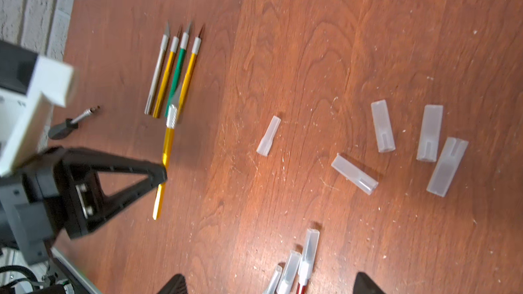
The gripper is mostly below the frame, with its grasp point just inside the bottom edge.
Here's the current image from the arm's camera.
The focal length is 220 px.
How much farther forward along the tool axis is the translucent cap at (306, 264) than the fingertips?
about 8.1 centimetres
Would the gripper have to move left or right to meet the translucent cap at (306, 264)?
right
